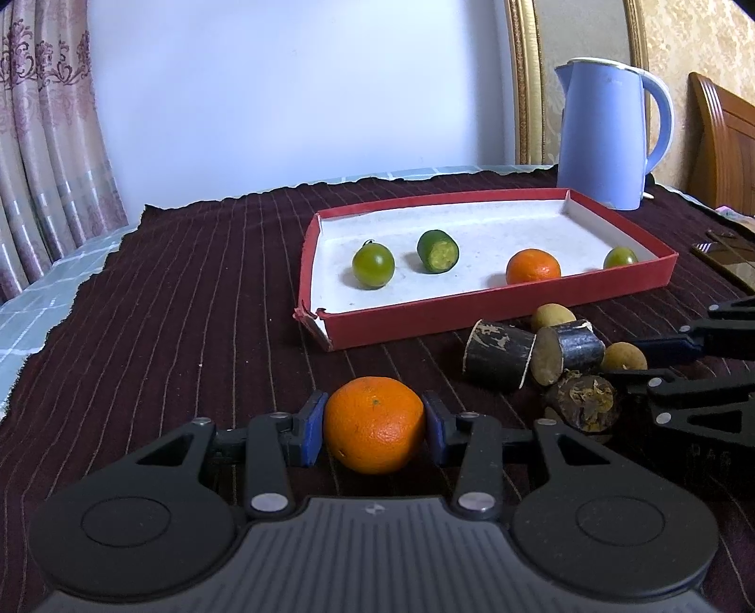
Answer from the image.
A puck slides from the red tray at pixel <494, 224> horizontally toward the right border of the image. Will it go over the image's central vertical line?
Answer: no
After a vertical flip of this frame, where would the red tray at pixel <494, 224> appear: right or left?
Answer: right
